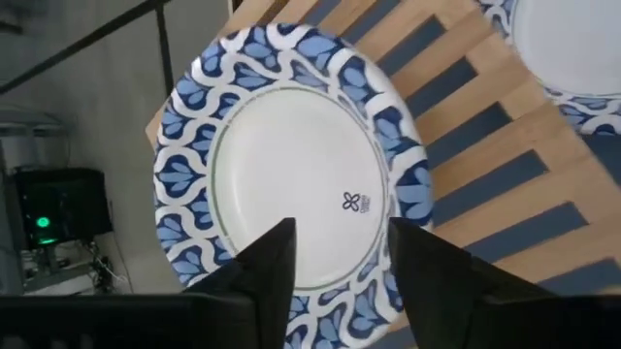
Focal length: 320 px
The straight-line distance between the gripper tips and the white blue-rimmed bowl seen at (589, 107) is 9.6 in.
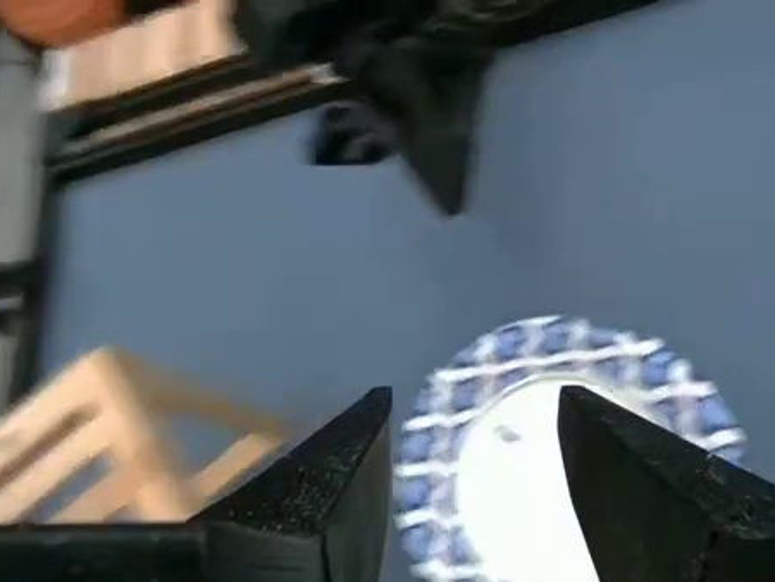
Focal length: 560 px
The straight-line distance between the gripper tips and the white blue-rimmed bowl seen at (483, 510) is 9.6 in.
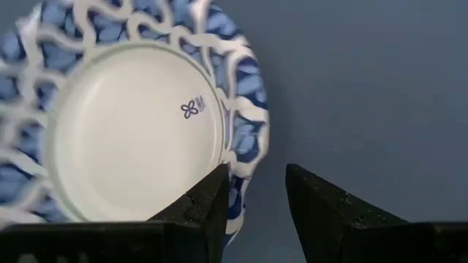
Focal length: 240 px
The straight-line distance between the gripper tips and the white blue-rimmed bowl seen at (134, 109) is 3.9 in.
